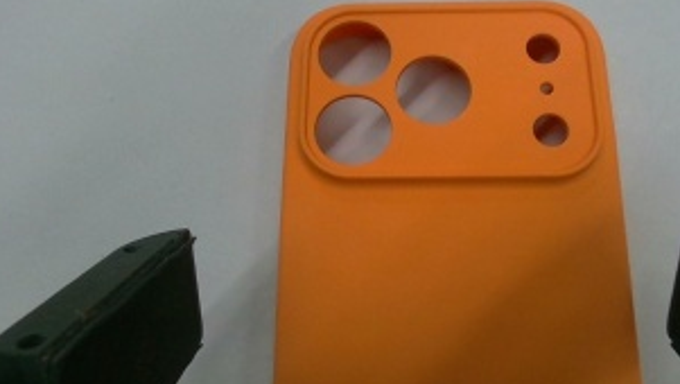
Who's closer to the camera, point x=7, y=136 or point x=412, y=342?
point x=412, y=342
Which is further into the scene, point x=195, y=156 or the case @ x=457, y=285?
point x=195, y=156
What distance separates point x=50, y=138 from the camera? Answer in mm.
135 millimetres
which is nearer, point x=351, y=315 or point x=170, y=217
point x=351, y=315
